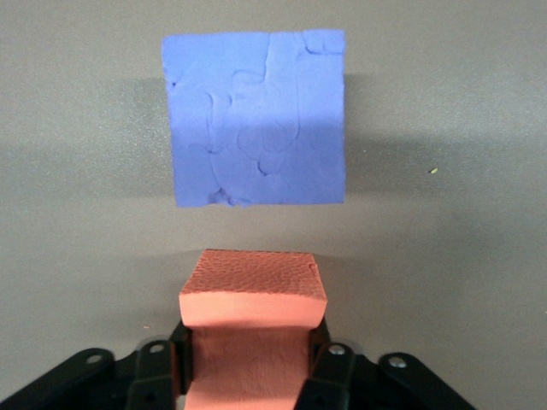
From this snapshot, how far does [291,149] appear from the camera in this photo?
11.2cm

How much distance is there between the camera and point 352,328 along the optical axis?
0.188 meters

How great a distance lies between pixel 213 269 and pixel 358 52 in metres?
0.126

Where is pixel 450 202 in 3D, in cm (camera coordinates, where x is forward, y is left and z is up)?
(17.5, -9.3, 0.4)

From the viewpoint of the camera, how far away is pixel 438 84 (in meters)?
0.165

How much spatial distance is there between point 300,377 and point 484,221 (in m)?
0.127

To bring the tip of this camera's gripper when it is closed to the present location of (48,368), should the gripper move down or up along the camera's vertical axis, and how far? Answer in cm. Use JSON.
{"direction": "down", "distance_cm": 3.1}

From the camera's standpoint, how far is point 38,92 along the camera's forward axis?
0.537 feet

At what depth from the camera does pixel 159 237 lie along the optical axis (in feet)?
0.583

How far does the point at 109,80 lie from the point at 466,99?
17.9 centimetres

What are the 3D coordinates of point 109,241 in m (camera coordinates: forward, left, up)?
(0.178, 0.090, -0.018)

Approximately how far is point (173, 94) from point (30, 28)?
0.109 metres

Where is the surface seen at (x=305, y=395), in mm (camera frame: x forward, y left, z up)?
(86, -8, -49)

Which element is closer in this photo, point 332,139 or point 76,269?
point 332,139

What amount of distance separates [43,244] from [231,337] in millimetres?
122

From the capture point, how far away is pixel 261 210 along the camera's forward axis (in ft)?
0.576

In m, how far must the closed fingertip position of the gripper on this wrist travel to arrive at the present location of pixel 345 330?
0.056

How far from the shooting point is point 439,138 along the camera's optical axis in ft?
0.556

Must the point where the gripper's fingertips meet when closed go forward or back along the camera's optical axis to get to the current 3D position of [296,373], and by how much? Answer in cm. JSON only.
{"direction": "back", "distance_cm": 3.1}

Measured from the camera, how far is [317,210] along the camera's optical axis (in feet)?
0.576

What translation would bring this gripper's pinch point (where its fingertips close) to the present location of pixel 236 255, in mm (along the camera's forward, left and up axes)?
(7, 10, 38)

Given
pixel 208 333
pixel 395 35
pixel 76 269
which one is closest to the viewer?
pixel 208 333

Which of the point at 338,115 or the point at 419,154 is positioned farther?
the point at 419,154

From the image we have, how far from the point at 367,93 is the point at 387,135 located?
23 mm

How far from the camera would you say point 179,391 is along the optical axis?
11.8cm

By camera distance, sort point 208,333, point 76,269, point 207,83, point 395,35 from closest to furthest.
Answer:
1. point 207,83
2. point 208,333
3. point 395,35
4. point 76,269
